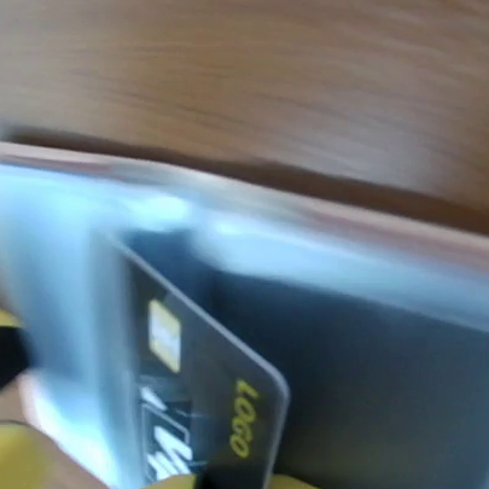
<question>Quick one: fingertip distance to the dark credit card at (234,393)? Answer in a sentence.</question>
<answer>The straight-line distance between the gripper tips and the dark credit card at (234,393) is 27 millimetres.</answer>
